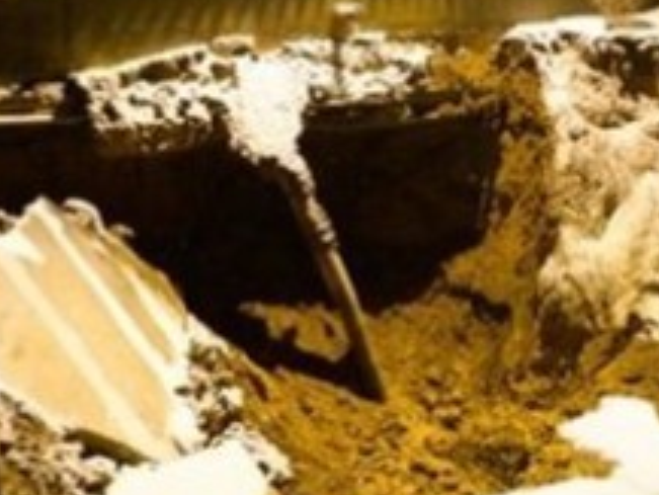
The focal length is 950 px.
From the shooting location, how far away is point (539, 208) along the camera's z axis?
391 inches

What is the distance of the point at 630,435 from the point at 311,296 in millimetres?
4471

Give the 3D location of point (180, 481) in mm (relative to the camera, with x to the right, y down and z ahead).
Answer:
(-821, 1347, 6086)

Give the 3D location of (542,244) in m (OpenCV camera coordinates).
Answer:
(2.25, -0.03, 9.85)

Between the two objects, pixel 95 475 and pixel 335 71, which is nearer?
pixel 95 475

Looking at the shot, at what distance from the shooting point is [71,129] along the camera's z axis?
26.8ft

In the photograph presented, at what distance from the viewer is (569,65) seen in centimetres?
994

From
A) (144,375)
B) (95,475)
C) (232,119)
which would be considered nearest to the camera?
(95,475)

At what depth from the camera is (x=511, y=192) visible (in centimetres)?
1016

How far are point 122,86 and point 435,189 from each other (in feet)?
11.7

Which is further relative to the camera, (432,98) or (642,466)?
(432,98)

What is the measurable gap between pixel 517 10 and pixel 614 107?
2.73 m

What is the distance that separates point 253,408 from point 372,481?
1073 millimetres

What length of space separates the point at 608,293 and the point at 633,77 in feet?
7.79

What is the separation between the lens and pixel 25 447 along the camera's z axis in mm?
5718

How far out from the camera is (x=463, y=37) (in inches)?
427

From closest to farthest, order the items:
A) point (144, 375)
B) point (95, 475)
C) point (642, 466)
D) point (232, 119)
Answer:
point (642, 466) < point (95, 475) < point (144, 375) < point (232, 119)

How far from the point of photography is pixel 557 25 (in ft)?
34.8

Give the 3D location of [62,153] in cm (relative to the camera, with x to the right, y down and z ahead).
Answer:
(-211, -80, 821)

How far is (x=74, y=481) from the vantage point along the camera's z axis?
573 cm

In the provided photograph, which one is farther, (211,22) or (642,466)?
(211,22)

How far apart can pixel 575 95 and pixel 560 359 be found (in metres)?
2.86

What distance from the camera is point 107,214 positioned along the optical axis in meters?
8.49
